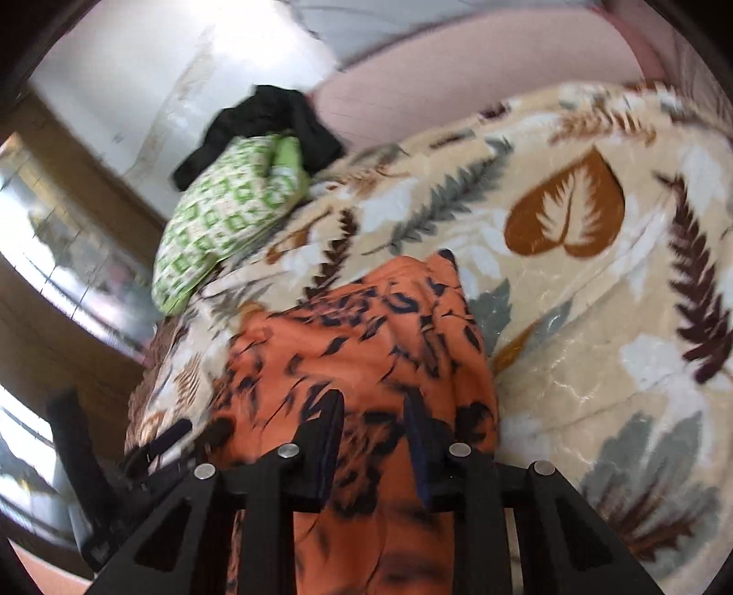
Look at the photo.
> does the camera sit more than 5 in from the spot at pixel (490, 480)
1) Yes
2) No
2) No
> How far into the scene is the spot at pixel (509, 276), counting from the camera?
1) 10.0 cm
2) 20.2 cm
2) 20.2 cm
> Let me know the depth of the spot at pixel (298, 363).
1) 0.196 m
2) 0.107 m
1) 0.196 m
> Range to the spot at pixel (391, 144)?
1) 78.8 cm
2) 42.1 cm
2) 42.1 cm
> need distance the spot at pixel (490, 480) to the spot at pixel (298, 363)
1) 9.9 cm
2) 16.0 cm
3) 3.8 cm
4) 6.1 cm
2) 16.0 cm
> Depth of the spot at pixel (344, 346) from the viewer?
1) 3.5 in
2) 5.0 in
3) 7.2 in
3) 7.2 in
